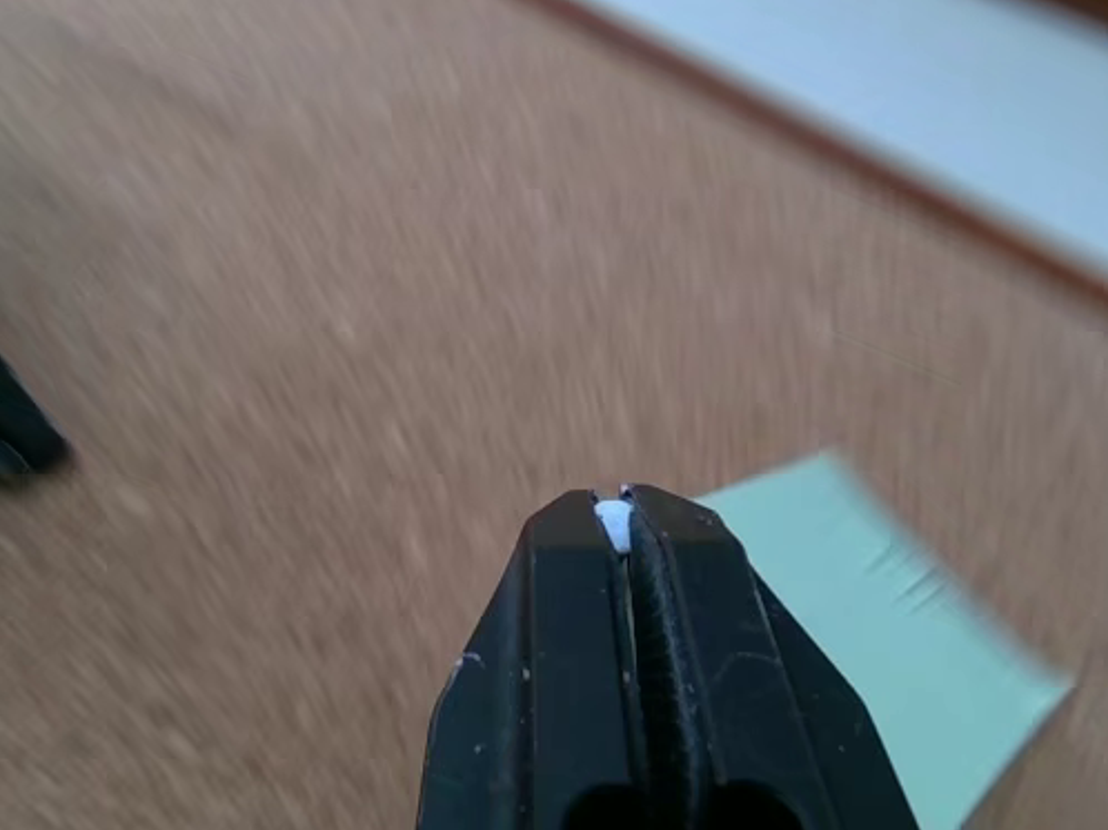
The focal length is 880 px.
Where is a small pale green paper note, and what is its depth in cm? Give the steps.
Pixel: (888, 641)
Edge pixels: (800, 460), (1004, 768)
Size in the image = √((1004 − 800)² + (768 − 460)²) = 369 px
Actual size ≈ 5.9 cm
Distance from the camera = focal length × actual size / size in the image = 880 × 5.9 / 369 = 14.1 cm
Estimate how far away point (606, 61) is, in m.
0.263
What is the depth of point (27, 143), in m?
0.191
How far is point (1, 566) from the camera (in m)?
0.123
